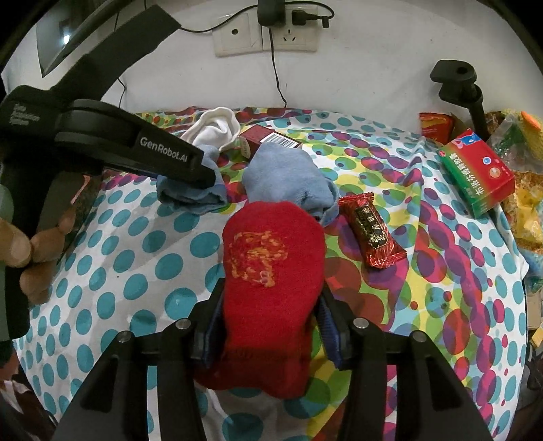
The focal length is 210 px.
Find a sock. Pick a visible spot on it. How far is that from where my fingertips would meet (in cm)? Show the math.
Where the fingertips would meet: pixel (271, 289), depth ≈ 12.9 cm
Sock: pixel (274, 244), depth ≈ 8.8 cm
Forward = object depth − fingertip depth = 8.8 − 12.9 = -4.1 cm
Right of the fingertips ≈ 0.1 cm
Down from the fingertips ≈ -3.1 cm
Total distance = √(forward² + right² + down²) = √((-4.1)² + 0.1² + (-3.1)²) = 5.1 cm
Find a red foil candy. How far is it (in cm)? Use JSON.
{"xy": [381, 251], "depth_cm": 12.4}
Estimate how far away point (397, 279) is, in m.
0.117
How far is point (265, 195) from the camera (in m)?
0.141
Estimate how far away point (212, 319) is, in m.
0.076
